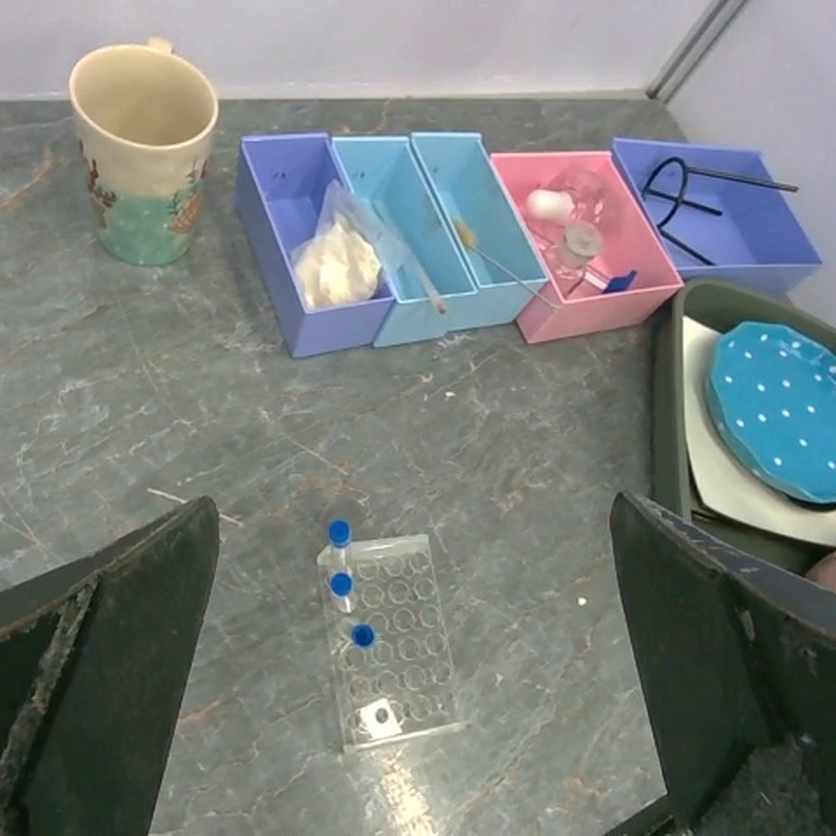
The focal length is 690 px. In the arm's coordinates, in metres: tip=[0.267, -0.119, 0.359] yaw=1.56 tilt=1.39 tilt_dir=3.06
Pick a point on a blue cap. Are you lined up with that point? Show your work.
Blue cap: pixel (338, 530)
Going straight down, the gripper lands at: (248, 695)
Offset right in the picture: about 0.036 m
Offset up in the picture: about 0.087 m
Picture right, in the arm's axes = (cos(yaw), sin(yaw)) = (cos(1.56), sin(1.56)) = (0.011, 1.000)
Picture up, in the arm's axes = (-sin(yaw), cos(yaw)) = (-1.000, 0.011)
Move = offset right * picture right + offset up * picture up = 0.036 * (0.011, 1.000) + 0.087 * (-1.000, 0.011) = (-0.087, 0.037) m
Target = tip + move = (0.267, -0.119) + (-0.087, 0.037) = (0.180, -0.082) m
Distance to move = sqrt((-0.087)^2 + 0.037^2) = 0.095 m
Lined up (within 0.02 m)? 0.095 >= 0.02, so no
